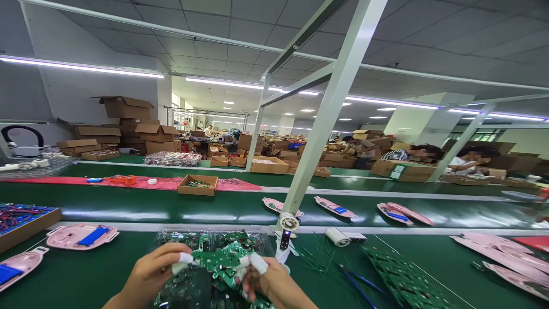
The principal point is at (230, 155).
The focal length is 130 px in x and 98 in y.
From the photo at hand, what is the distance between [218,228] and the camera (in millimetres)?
511

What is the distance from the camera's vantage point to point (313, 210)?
0.752 meters

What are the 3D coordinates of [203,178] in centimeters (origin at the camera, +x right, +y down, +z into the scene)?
(-19.2, 21.6, 95.3)

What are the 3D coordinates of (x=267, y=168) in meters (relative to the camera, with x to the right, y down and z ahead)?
(0.359, 0.167, 1.296)

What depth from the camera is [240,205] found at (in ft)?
2.382

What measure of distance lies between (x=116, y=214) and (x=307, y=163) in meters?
0.830

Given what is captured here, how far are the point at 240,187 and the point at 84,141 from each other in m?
1.695

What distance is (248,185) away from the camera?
3.047ft

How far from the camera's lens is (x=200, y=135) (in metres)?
3.750

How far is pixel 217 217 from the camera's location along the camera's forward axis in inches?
24.31

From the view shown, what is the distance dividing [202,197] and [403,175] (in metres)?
2.202

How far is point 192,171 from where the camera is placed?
1.346m

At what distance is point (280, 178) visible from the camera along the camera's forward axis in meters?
1.401

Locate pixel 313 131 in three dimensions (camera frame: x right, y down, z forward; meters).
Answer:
(0.252, -0.097, 0.409)

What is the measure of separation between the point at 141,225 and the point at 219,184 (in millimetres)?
507

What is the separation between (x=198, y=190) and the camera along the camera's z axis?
0.782 meters
